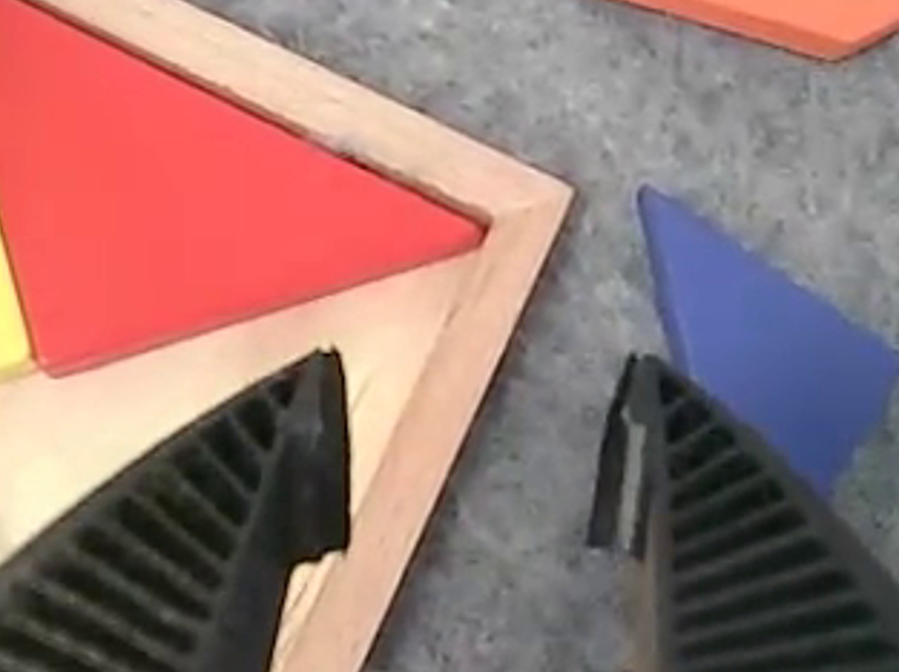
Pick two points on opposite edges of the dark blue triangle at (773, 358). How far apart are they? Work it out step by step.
Physical span: about 4.1 cm
Endpoints: (650, 269), (873, 430)
Span in pixels = sqrt((873 - 650)^2 + (430 - 269)^2) = 275 px
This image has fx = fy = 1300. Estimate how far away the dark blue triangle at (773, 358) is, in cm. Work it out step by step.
Depth = focal length * physical span / span in pixels = 1300 * 4.1 / 275 = 19.4 cm
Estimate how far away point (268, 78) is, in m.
0.215
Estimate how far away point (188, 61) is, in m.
0.215
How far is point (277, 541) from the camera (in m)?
0.114
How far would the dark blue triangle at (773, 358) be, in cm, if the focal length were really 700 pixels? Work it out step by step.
Depth = focal length * physical span / span in pixels = 700 * 4.1 / 275 = 10.4 cm
